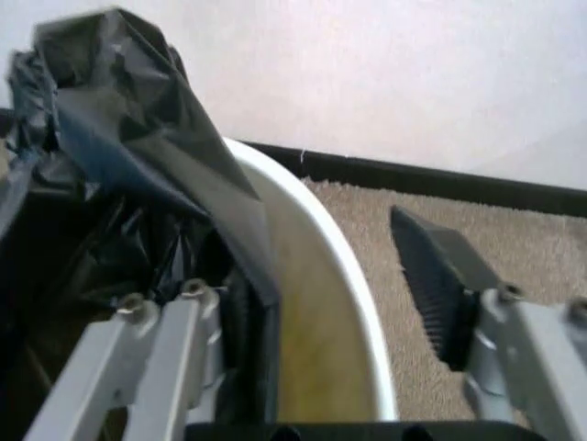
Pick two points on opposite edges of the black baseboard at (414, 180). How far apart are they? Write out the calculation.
Real size ~ 4.3 cm
Edges: (413, 192), (416, 167)
Size in pixels = sqrt((416 - 413)**2 + (192 - 167)**2) = 25 px
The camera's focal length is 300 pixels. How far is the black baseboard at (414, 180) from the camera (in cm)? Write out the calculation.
Distance from the camera = focal length * real size / size in pixels = 300 * 4.3 / 25 = 51.6 cm
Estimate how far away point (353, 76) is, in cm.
41.5
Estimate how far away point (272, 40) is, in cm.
38.6
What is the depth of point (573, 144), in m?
0.47
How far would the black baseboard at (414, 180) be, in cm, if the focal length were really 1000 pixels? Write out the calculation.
Distance from the camera = focal length * real size / size in pixels = 1000 * 4.3 / 25 = 172.0 cm
